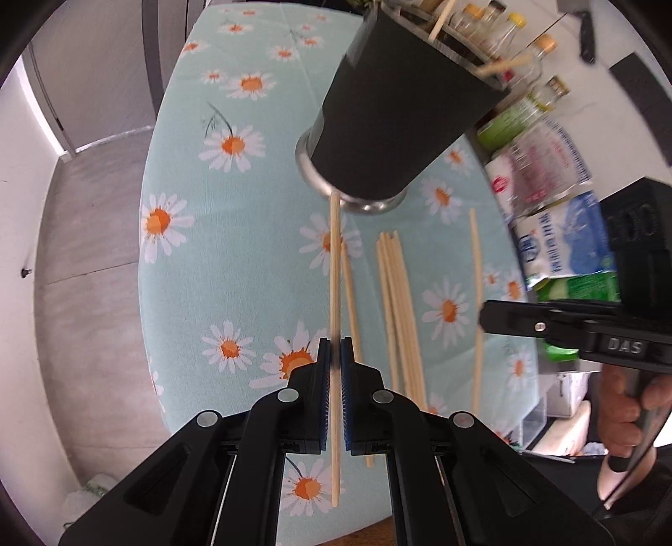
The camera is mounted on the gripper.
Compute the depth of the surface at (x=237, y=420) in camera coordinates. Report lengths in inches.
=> 2.8
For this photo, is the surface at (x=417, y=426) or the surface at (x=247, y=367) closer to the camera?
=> surface at (x=417, y=426)
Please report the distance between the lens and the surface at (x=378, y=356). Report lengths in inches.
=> 8.1
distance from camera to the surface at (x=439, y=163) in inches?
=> 11.5
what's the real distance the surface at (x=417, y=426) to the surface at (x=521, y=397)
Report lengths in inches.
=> 12.7
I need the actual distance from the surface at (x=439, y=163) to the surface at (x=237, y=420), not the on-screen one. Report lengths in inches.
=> 13.3
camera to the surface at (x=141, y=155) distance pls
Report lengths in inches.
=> 37.3
